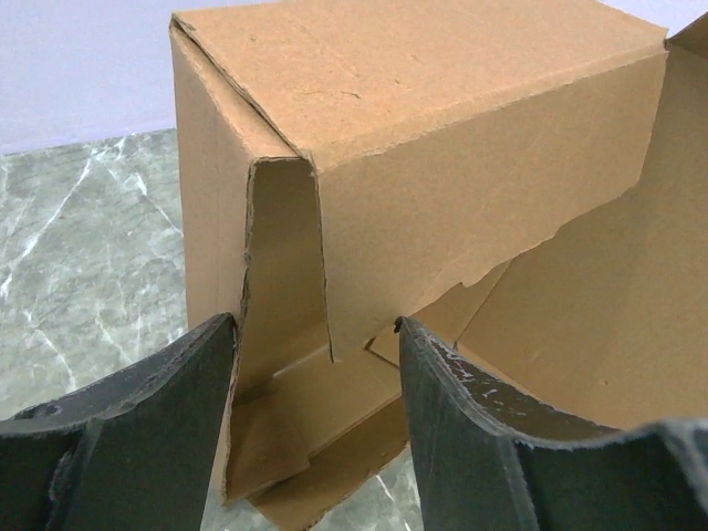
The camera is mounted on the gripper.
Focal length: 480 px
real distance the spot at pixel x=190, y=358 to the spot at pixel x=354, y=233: 48 millimetres
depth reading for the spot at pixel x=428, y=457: 101 millimetres
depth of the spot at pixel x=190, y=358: 102 millimetres
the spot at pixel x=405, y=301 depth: 144 millimetres
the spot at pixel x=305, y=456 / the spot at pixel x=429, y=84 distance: 253 millimetres
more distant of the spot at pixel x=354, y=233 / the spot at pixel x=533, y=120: the spot at pixel x=533, y=120
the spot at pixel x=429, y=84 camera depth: 130 millimetres
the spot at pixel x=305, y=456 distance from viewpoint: 307 millimetres
